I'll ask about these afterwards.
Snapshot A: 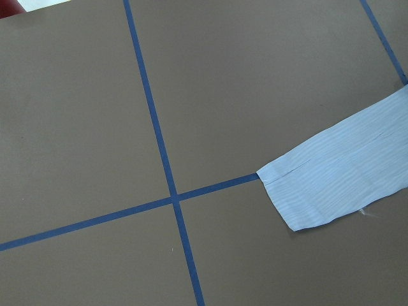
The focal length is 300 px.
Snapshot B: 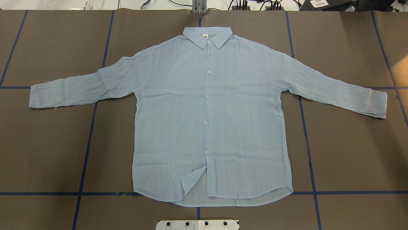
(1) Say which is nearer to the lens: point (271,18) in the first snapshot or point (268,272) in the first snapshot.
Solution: point (268,272) in the first snapshot
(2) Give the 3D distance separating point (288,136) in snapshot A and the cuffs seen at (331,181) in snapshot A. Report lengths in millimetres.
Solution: about 91 millimeters
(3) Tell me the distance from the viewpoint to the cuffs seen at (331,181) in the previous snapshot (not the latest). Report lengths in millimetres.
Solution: about 432 millimeters
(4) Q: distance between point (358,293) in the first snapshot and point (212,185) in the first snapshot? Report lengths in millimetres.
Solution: about 242 millimeters
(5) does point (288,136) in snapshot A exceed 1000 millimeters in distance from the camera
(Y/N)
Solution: N
